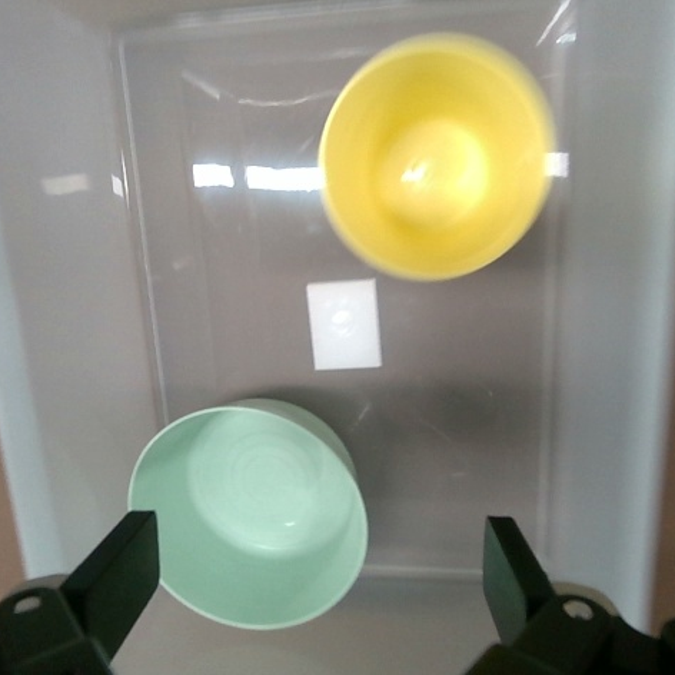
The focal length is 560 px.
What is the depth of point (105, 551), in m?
0.13
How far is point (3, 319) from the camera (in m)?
0.21
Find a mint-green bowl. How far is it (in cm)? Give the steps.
Position in the image: (249, 488)
Endpoints: (220, 407), (278, 627)
Size in the image = √((278 − 220)² + (627 − 407)²) = 228 px
Physical size ≈ 11.7 cm
Depth = focal length × physical size / size in the image = 560 × 11.7 / 228 = 28.7 cm
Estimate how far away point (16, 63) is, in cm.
21.6
